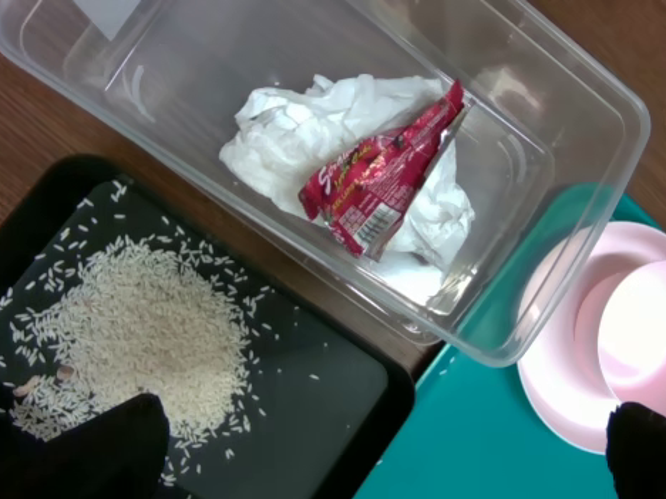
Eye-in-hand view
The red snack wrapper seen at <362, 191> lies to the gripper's left.
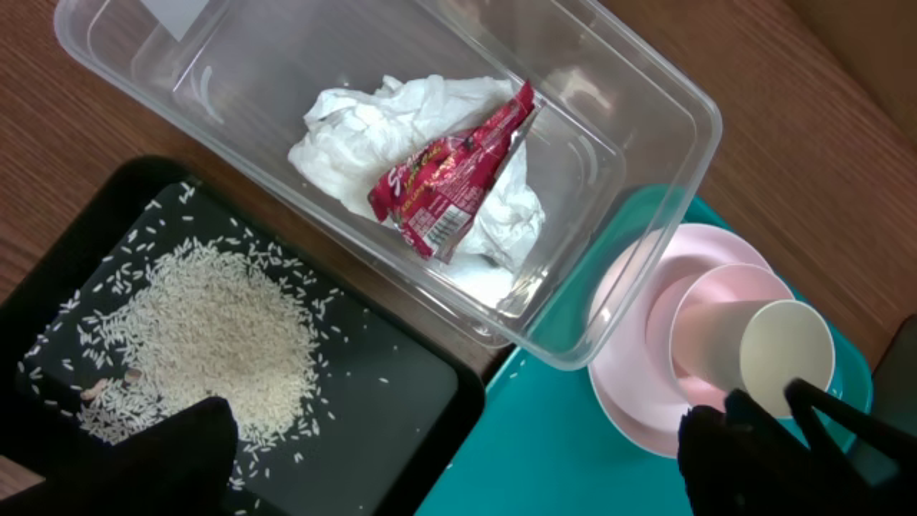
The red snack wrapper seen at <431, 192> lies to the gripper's left.
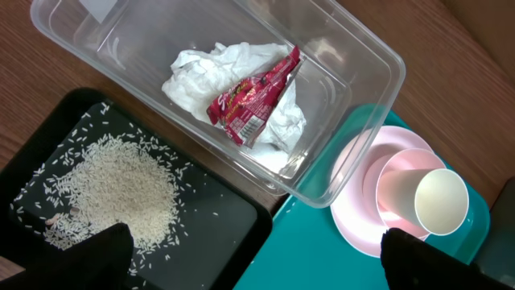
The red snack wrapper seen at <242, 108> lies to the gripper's left.
